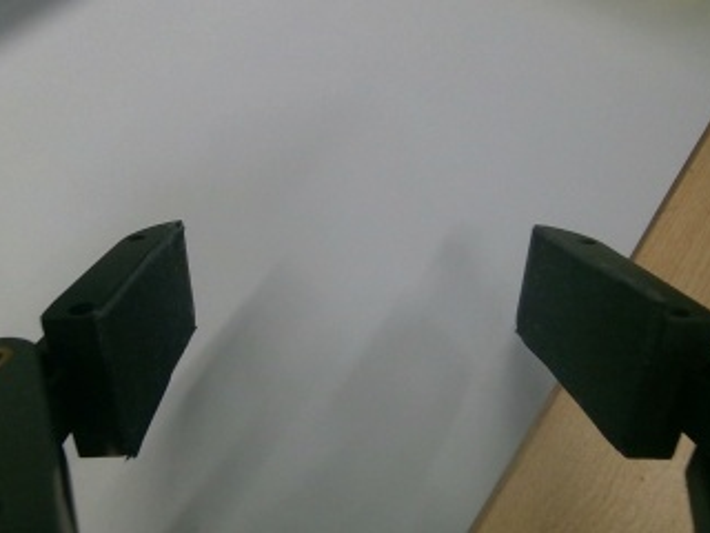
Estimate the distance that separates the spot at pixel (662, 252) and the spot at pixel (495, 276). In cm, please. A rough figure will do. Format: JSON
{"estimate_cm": 6}
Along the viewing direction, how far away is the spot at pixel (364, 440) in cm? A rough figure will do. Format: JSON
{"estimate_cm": 11}
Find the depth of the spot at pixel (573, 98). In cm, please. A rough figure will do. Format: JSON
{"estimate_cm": 16}
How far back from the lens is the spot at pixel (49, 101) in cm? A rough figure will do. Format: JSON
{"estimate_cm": 15}
